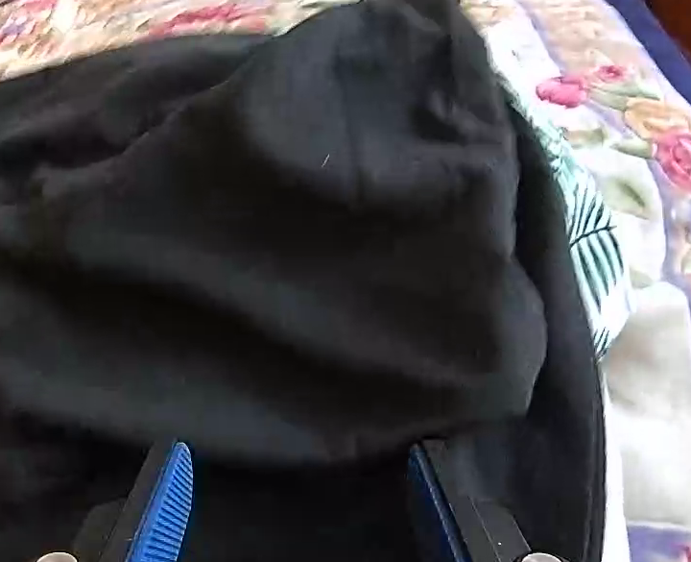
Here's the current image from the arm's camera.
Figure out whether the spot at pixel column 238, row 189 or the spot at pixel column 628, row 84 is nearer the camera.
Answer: spot at pixel column 238, row 189
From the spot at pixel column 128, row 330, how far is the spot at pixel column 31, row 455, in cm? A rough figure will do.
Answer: 5
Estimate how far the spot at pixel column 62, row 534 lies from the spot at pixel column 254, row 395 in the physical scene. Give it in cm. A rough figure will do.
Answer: 7
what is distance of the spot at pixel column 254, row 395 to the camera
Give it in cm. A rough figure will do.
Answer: 14
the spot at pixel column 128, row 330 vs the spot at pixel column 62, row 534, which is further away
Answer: spot at pixel column 128, row 330
